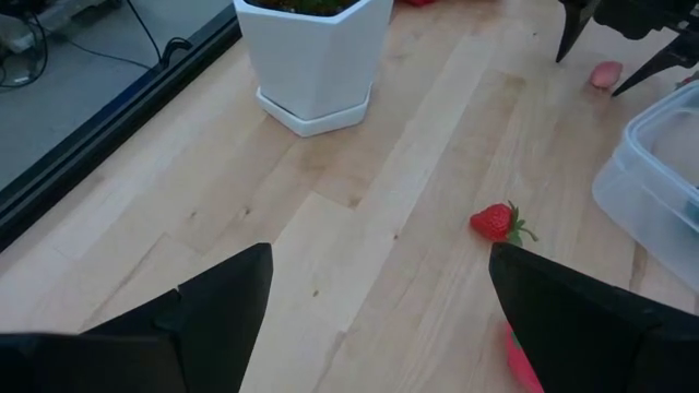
sideways offset of the white hexagonal pot located at <314, 52> from fingertips = left by 4.1 cm
the small red strawberry located at <496, 223> separation from fingertips = 22.1 cm
forward distance from the fingertips along the gripper's pointing direction to the white hexagonal pot located at <314, 52> = 20.8 cm
